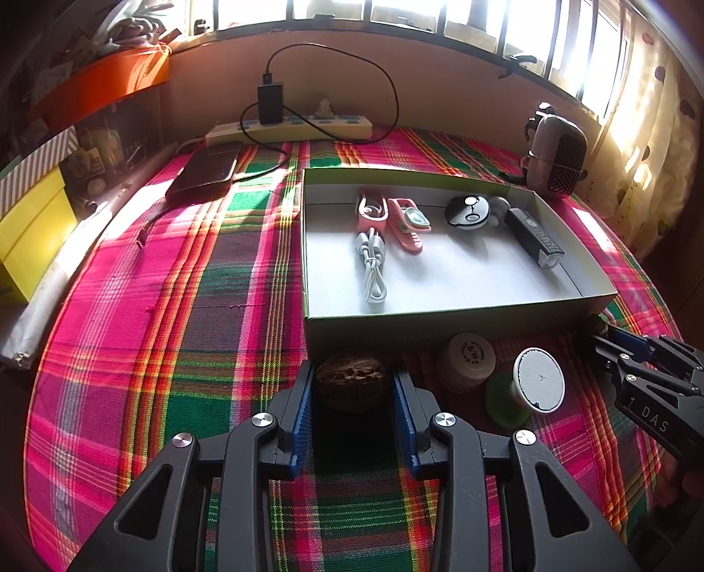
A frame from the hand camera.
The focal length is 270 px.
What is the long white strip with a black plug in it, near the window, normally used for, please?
Supplying power to several plugs
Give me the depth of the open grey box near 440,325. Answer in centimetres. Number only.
12.0
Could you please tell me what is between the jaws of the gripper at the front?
A wrinkled brown walnut-like object
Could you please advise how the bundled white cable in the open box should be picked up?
Gently, by the bundled middle
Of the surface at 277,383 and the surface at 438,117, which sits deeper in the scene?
surface at 438,117
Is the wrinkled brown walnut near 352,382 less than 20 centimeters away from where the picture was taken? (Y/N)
Y
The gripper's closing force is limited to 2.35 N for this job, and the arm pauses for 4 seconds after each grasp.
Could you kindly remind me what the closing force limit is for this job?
The closing force is limited to 2.35 N.
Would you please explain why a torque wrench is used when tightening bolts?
It lets you tighten a bolt to a set torque, so it is neither too loose nor too tight.
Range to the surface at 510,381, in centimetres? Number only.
12.3
